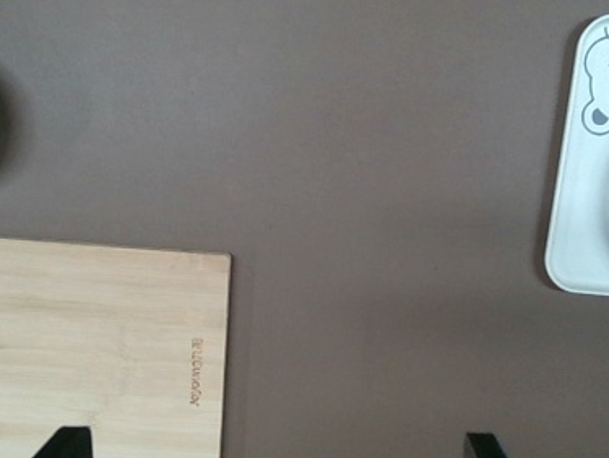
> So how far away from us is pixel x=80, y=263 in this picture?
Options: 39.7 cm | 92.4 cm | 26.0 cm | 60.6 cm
60.6 cm
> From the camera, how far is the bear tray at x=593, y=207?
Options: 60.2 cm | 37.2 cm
60.2 cm
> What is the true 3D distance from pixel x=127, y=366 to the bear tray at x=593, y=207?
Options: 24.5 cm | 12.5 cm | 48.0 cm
48.0 cm
